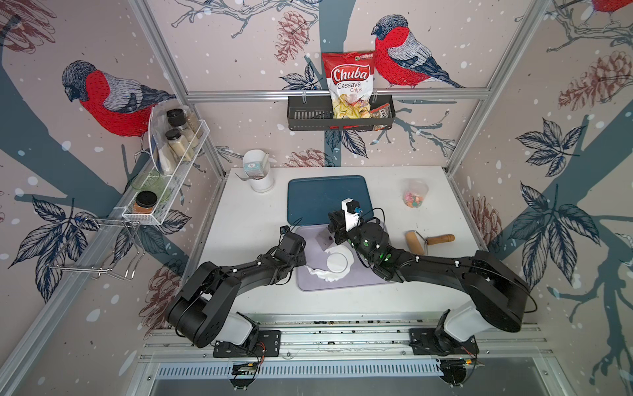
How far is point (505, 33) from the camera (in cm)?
80.7
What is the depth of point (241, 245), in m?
0.976
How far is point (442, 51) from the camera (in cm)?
86.4
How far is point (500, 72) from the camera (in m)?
0.871
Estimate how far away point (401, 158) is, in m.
1.239
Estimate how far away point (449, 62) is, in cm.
89.0
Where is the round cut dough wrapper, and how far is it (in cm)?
(337, 262), 91.1 cm
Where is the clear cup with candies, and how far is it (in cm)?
(414, 192), 103.8 cm
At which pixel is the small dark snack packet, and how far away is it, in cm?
(383, 111), 87.1 cm
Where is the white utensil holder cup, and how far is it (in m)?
(264, 184), 1.121 m
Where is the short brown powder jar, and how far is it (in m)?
(145, 200), 0.603 m
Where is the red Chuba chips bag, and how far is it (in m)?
(349, 75), 0.805 m
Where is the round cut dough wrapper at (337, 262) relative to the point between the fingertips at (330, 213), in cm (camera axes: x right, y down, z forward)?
2.7, 19.9, 11.2
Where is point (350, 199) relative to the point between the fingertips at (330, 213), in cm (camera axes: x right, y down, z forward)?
5.5, -5.0, -10.0
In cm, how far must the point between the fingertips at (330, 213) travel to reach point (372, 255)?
20.9
